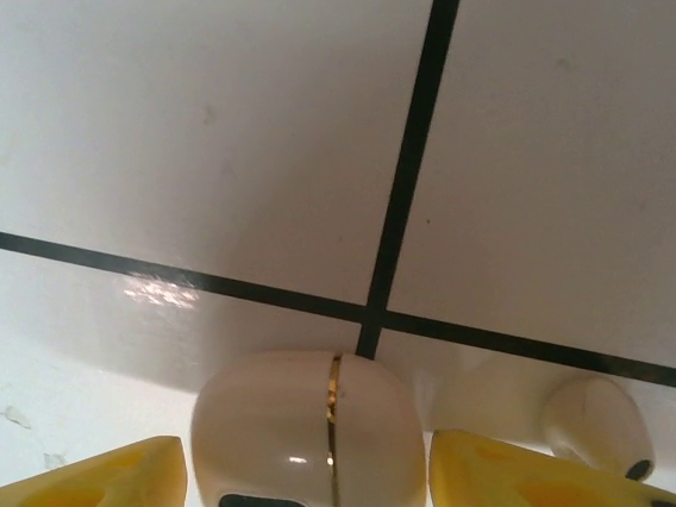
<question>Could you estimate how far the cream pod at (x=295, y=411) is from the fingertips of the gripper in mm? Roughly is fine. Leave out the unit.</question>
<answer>17</answer>
